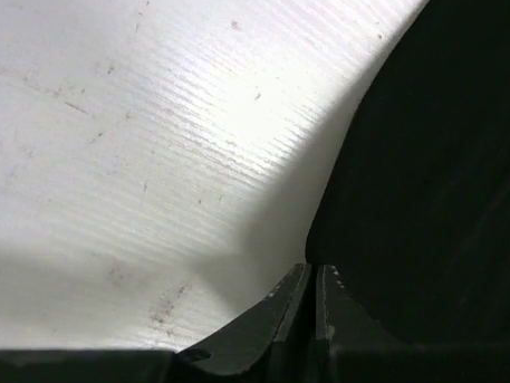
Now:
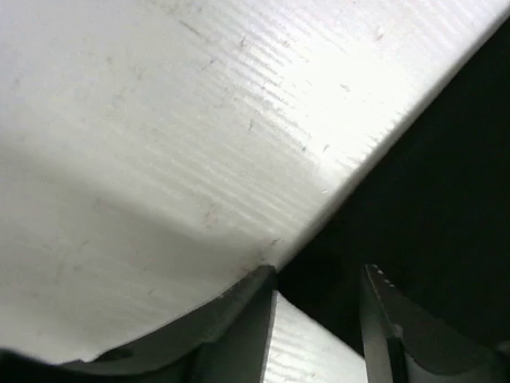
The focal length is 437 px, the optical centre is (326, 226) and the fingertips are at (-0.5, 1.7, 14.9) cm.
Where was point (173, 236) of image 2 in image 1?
[80, 295]
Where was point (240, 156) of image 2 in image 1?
[138, 215]
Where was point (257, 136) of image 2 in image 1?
[151, 195]
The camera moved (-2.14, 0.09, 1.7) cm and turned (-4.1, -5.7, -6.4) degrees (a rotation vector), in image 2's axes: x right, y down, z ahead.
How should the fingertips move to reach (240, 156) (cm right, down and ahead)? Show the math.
Match in image 1: (138, 215)
Lens distortion: small
Without the rotation = (138, 215) rotated by (4.1, 5.7, 6.4) degrees = (191, 167)
Shift in x = 191 − 240 = -49 px
Pixels from centre = 191 − 326 = -135 px
Depth = (focal length × move right − pixels from centre × move ahead) / shift = (437 × (-2.14) − (-135) × 1.7) / (-49) = (-935.18 − (-229.5)) / (-49) = -705.68 / (-49) = 14.4 cm
Right of the camera = (x − centre x) × depth / focal length = (240 − 326) × 14.4 / 437 = -2.8 cm
Down from the camera = (y − centre y) × depth / focal length = (156 − 226) × 14.4 / 437 = -2.3 cm
From the fingertips = (right, down, depth) − fingertips = (-2.8, -2.3, 14.4) − (-0.5, 1.7, 14.9) = (-2.3, -4.0, -0.5) cm
Is that point where the fingertips would close? no
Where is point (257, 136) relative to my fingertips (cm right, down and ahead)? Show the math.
Match in image 1: (151, 195)
Lens distortion: small
Without the rotation = (151, 195) rotated by (4.1, 5.7, 6.4) degrees = (204, 148)
Shift in x = 204 − 257 = -53 px
Pixels from centre = 204 − 326 = -122 px
Depth = (focal length × move right − pixels from centre × move ahead) / shift = (437 × (-2.14) − (-122) × 1.7) / (-53) = (-935.18 − (-207.4)) / (-53) = -727.78 / (-53) = 13.7 cm
Right of the camera = (x − centre x) × depth / focal length = (257 − 326) × 13.7 / 437 = -2.2 cm
Down from the camera = (y − centre y) × depth / focal length = (136 − 226) × 13.7 / 437 = -2.8 cm
From the fingertips = (right, down, depth) − fingertips = (-2.2, -2.8, 13.7) − (-0.5, 1.7, 14.9) = (-1.7, -4.5, -1.2) cm
Is that point where the fingertips would close? no
